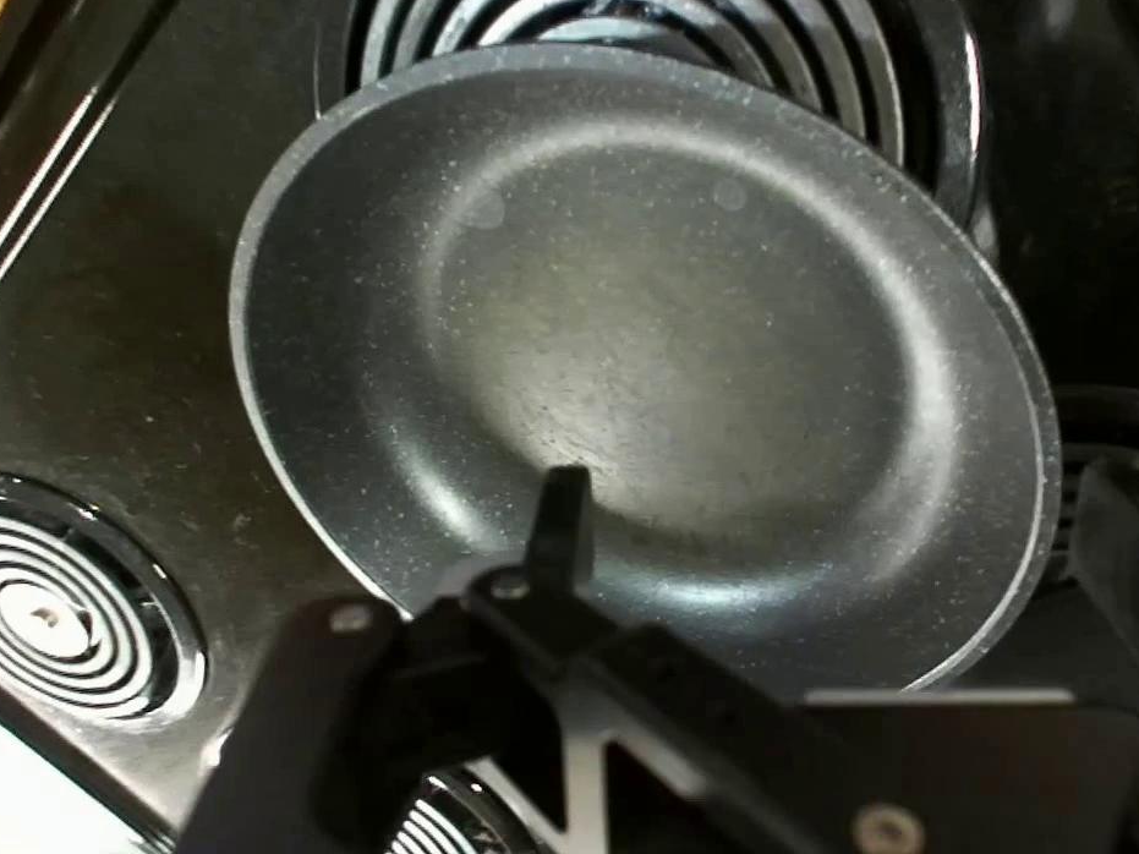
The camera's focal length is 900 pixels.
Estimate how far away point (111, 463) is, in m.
0.450
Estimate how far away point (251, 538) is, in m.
0.449
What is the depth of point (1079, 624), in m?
0.311
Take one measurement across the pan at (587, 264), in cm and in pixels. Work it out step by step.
Real span ≈ 25.5 cm
Edges: (235, 267), (1056, 451)
Apparent span = √((1056 − 235)² + (451 − 267)²) = 841 px
